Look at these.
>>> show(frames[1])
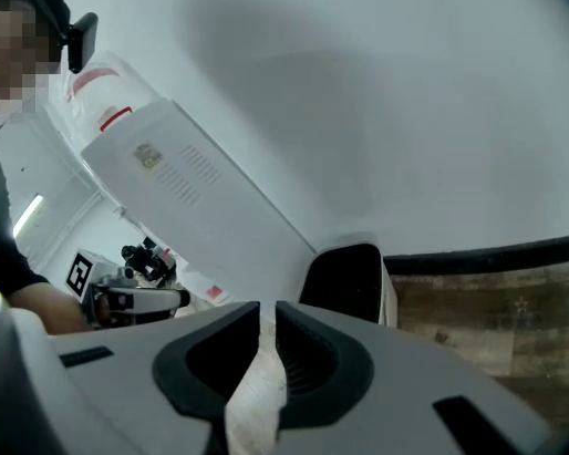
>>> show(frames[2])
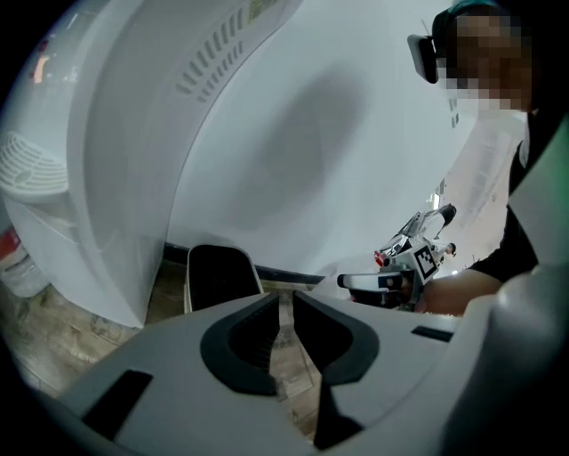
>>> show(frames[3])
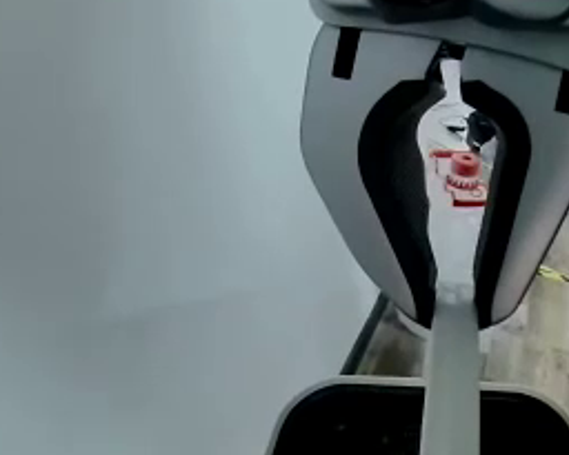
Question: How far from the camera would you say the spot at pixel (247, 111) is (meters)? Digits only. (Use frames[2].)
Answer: 0.24

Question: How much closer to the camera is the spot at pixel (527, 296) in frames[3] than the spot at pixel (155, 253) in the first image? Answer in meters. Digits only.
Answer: 2.27

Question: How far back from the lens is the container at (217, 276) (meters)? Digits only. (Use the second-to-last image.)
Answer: 0.43

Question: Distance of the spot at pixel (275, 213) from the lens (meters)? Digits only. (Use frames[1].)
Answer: 0.52

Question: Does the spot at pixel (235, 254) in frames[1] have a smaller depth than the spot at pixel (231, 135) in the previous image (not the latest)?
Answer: No

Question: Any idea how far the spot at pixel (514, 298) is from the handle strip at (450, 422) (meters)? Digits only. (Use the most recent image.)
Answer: 0.05

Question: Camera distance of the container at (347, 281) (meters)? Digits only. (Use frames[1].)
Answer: 0.45

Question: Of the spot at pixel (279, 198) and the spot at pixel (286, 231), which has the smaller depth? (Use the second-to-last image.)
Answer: spot at pixel (279, 198)

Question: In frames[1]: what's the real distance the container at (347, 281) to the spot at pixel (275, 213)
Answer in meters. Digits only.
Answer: 0.29

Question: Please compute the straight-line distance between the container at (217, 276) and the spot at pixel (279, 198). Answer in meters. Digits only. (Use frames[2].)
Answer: 0.34

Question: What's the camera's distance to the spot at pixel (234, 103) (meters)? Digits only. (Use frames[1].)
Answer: 0.30

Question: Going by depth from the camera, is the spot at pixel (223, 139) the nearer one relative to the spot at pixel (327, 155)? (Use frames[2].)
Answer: Yes

